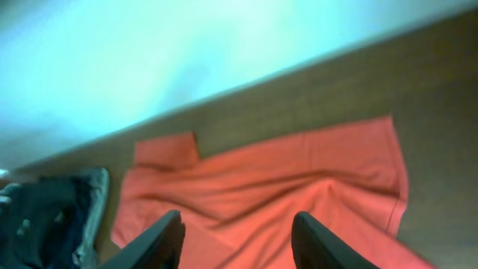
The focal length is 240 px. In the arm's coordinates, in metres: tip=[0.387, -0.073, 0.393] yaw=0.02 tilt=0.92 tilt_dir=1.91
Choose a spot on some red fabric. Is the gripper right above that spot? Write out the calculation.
Red fabric: at (327, 172)
Spot straight below the gripper: (323, 240)
Error right in the picture ≈ 0.022 m
Error up in the picture ≈ 0.123 m
Picture right, in the arm's axes = (cos(yaw), sin(yaw)) = (cos(0.02), sin(0.02)) = (1.000, 0.020)
Picture up, in the arm's axes = (-sin(yaw), cos(yaw)) = (-0.020, 1.000)
Move = error right * picture right + error up * picture up = 0.022 * (1.000, 0.020) + 0.123 * (-0.020, 1.000) = (0.020, 0.123) m
Target = tip + move = (0.387, -0.073) + (0.020, 0.123) = (0.407, 0.050) m
Distance to move = sqrt(0.020^2 + 0.123^2) = 0.125 m
Lined up (within 0.02 m)? 0.125 >= 0.02, so no
